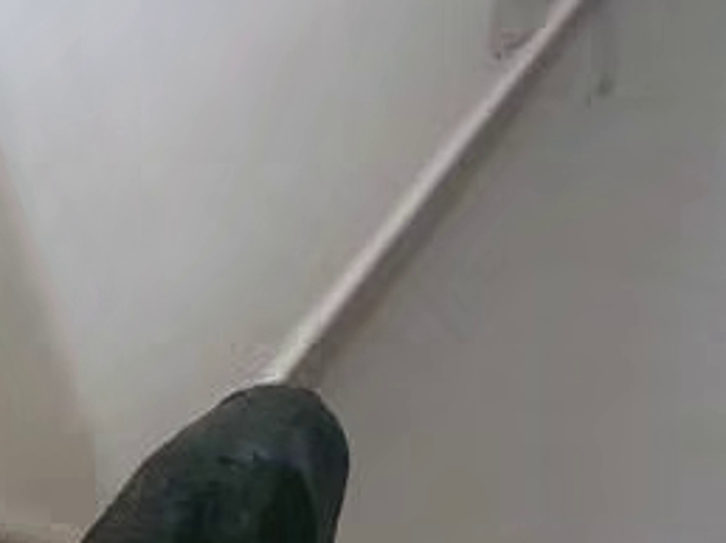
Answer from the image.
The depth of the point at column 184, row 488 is 0.08 m.
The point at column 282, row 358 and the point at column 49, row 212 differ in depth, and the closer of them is the point at column 49, row 212.
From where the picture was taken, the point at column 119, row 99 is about 0.96 m away.
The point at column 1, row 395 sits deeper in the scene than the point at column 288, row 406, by 0.93 m.
